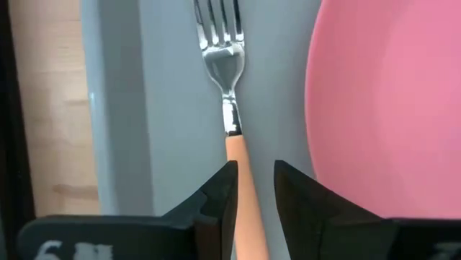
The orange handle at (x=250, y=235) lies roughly 41 mm from the fingertips.
